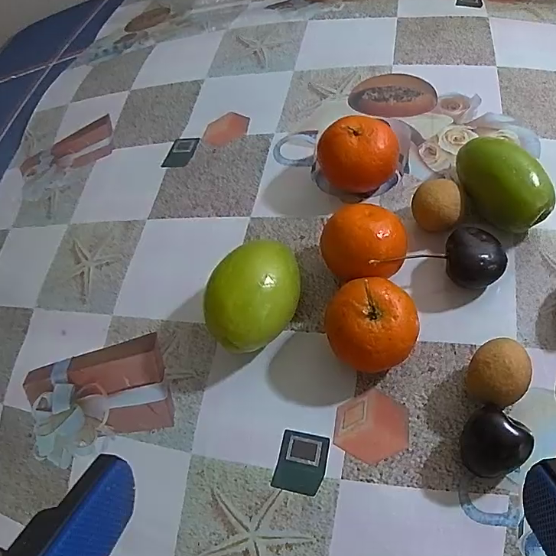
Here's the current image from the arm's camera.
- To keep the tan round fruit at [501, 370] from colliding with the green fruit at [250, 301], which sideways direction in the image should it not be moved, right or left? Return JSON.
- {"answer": "left"}
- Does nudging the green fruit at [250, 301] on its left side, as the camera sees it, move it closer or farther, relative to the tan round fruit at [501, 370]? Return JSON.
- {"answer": "closer"}
